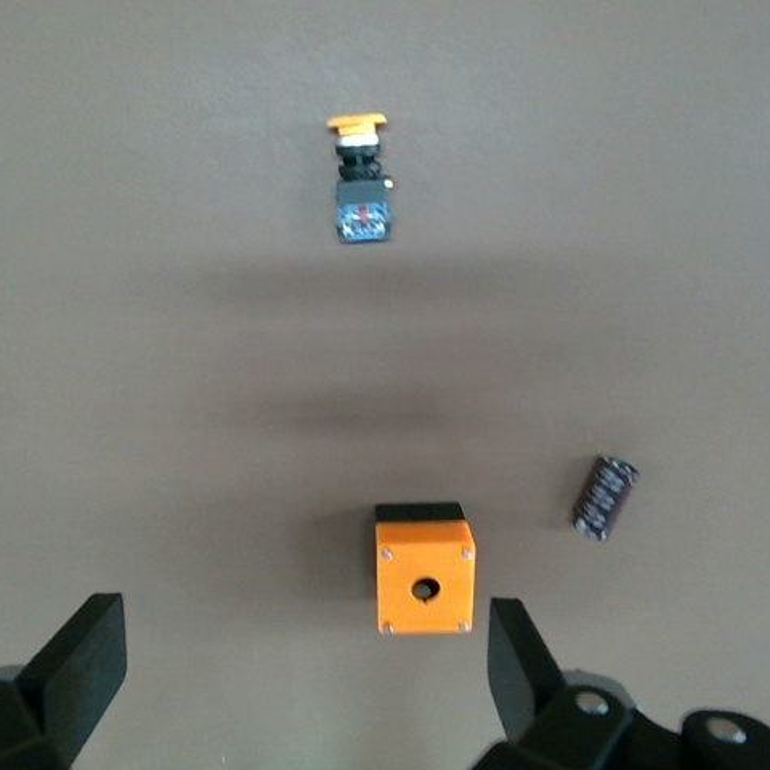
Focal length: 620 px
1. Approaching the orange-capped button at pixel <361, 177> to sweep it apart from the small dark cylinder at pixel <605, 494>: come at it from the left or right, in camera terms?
Right
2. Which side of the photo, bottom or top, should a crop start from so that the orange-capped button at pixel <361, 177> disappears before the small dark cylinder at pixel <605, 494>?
Top
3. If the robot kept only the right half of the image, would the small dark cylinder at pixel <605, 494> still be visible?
Yes
